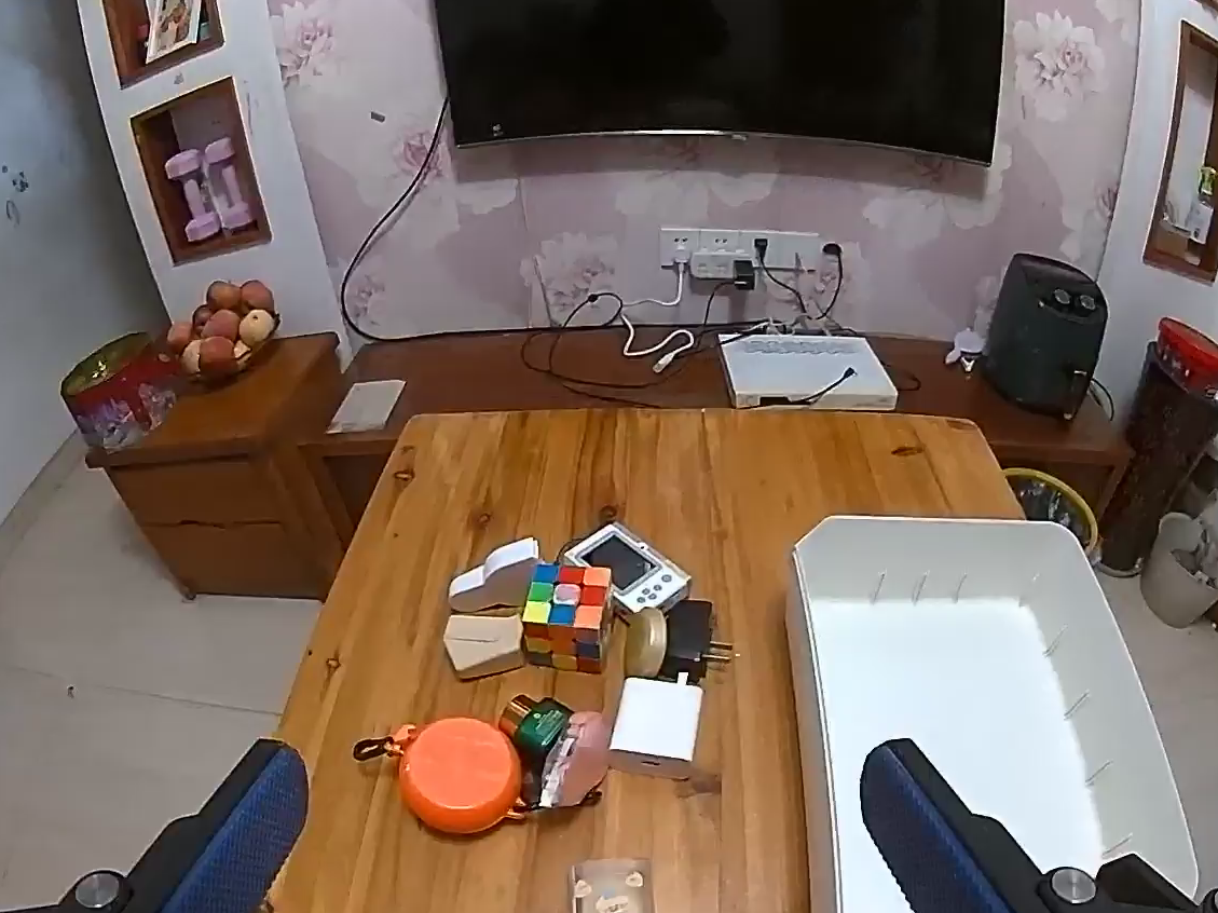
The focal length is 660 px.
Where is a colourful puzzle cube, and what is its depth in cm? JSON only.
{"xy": [566, 615], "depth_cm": 44.6}
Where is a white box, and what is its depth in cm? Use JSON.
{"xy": [657, 718], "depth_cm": 41.3}
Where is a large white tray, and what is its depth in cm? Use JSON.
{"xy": [974, 640], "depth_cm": 45.6}
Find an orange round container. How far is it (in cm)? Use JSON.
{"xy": [459, 776], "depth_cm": 38.1}
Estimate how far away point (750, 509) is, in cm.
58.0
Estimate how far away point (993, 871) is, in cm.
6.7
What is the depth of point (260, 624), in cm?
138.3
